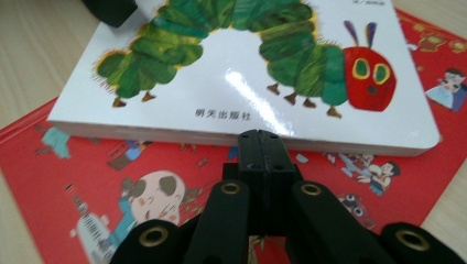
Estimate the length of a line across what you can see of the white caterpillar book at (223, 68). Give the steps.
True size ≈ 16.6 cm
Opposite edges: (79, 61), (419, 79)
Apparent size = √((419 - 79)² + (79 - 61)²) = 340 px
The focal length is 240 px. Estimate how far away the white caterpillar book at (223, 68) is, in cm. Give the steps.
Distance from the camera = focal length × true size / apparent size = 240 × 16.6 / 340 = 11.7 cm
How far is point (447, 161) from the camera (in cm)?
11.1
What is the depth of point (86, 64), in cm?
12.2
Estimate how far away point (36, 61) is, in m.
0.166
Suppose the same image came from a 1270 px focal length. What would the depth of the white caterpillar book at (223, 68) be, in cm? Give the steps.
Distance from the camera = focal length × true size / apparent size = 1270 × 16.6 / 340 = 62.0 cm
